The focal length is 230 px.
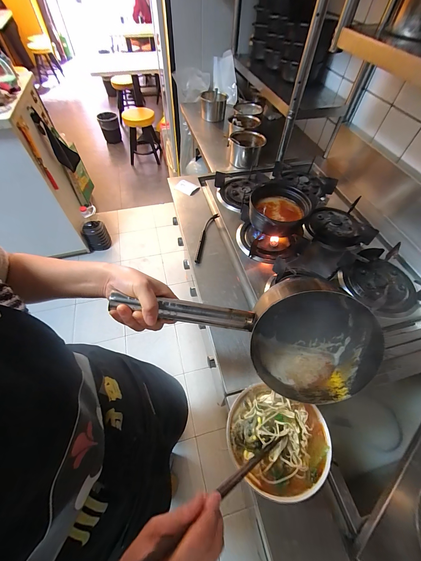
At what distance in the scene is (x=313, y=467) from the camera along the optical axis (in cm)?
38.6

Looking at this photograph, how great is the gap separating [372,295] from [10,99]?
1699 mm

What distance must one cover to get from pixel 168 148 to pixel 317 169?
1.771 m

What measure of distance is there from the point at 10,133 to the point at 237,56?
1.296 meters

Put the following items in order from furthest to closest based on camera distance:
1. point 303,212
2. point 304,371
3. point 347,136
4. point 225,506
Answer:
point 347,136 → point 225,506 → point 303,212 → point 304,371

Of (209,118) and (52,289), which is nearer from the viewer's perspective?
(52,289)

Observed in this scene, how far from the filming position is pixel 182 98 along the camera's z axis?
62.45 inches

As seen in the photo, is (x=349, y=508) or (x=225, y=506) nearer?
(x=349, y=508)

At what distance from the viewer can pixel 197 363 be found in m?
1.294

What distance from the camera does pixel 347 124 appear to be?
1043mm

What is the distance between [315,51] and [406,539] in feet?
4.835

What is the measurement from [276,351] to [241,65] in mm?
1615

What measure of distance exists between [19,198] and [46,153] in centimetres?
33.4

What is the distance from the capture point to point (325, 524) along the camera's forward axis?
474 millimetres

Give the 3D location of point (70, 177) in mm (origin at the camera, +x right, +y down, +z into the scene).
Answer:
(-986, -727, 1635)

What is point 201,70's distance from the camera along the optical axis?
141.3 cm

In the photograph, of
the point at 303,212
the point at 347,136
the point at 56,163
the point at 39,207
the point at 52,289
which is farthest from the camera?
the point at 56,163

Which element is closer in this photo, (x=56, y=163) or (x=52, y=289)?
(x=52, y=289)

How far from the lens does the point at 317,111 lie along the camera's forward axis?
3.215 feet

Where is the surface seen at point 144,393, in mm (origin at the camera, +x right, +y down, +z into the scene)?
(-139, 239, 491)

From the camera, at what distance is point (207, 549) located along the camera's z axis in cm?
21.3

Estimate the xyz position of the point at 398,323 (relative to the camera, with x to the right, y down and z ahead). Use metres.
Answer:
(0.508, 0.116, 0.628)

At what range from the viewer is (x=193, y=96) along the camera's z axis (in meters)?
1.500
